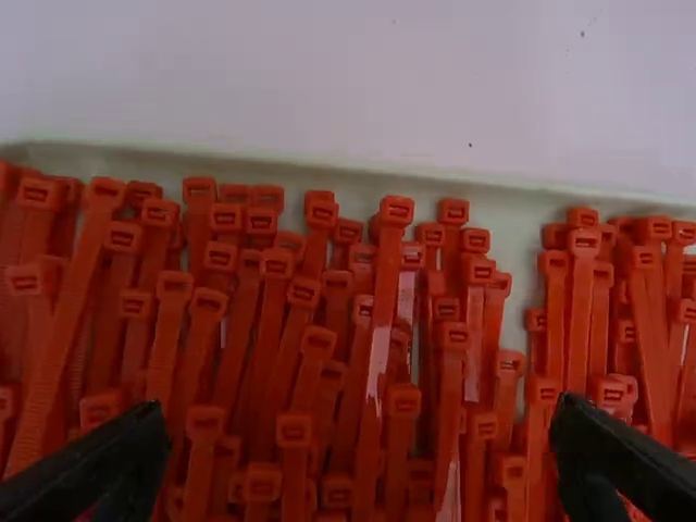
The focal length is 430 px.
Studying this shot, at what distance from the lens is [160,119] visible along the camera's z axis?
0.438 ft

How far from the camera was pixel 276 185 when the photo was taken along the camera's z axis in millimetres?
129

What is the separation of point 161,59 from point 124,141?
0.035 m

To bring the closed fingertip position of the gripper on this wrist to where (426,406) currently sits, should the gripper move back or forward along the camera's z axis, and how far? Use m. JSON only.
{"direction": "forward", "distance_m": 0.031}

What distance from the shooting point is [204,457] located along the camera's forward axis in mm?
111

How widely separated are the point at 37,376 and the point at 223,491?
0.055m

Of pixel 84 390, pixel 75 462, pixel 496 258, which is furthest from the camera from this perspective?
pixel 496 258

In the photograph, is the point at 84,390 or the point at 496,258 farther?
the point at 496,258

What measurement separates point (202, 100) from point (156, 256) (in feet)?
0.179

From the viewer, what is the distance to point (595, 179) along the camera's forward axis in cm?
15.8

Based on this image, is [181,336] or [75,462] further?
[181,336]

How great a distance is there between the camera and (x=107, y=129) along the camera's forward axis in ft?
0.427

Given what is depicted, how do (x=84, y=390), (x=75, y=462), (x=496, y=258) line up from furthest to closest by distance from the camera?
(x=496, y=258), (x=84, y=390), (x=75, y=462)

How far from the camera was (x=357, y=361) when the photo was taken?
12.1 cm

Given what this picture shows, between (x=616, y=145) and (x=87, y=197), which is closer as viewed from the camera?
(x=87, y=197)

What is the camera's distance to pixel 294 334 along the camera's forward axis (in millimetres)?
121

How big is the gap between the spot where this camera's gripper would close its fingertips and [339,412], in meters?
0.027

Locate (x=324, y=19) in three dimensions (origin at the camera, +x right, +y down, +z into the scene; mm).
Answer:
(-11, -86, 147)

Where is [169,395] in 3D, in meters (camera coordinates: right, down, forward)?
(-0.050, 0.034, 0.112)

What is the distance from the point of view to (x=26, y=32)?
13.0 cm

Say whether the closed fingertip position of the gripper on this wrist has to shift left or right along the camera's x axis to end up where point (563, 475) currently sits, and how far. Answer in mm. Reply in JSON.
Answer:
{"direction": "right", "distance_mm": 44}

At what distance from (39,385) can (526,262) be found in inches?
5.78

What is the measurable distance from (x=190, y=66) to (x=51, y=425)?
112 mm

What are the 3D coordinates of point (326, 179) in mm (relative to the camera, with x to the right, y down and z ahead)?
(-10, -27, 134)

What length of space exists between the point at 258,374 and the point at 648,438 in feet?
0.297

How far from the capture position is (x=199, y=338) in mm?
116

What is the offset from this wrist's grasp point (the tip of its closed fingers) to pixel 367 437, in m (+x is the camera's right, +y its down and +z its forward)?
(0.002, 0.014, 0.023)
